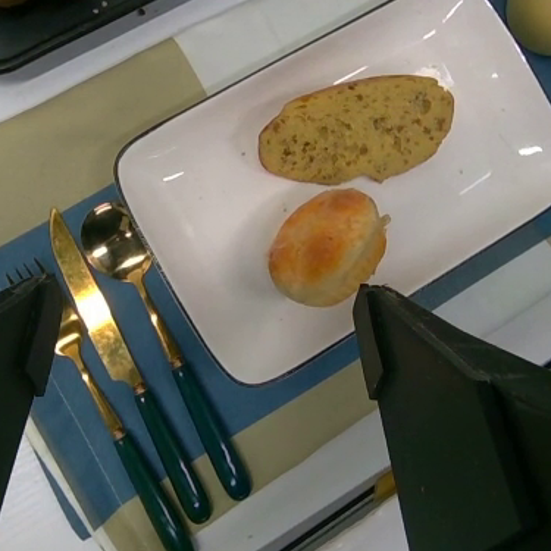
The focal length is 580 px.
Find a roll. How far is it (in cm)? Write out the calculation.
Pixel: (326, 247)
Edges: (285, 294), (372, 199)
Span in pixels = √((372 − 285)² + (294 − 199)²) = 129 px
Physical span ≈ 6.7 cm
Depth = focal length × physical span ÷ span in pixels = 580 × 6.7 ÷ 129 = 30.1 cm
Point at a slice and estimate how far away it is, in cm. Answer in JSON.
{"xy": [357, 128], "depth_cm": 32.0}
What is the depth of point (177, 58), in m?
0.342
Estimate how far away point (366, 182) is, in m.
0.349
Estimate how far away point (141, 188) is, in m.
0.321
